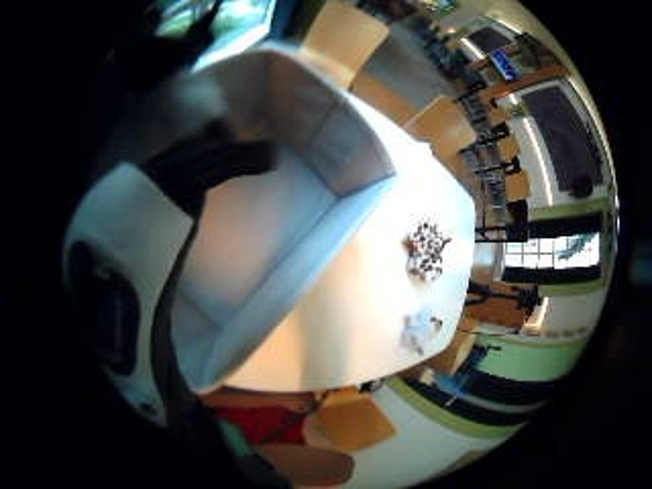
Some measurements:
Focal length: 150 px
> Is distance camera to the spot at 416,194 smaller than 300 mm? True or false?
False
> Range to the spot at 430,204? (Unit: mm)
437 mm
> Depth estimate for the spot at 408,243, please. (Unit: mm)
387 mm
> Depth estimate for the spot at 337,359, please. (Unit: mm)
292 mm
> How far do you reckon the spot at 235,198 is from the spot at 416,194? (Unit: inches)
18.0 in
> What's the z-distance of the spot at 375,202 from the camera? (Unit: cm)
14.2 cm
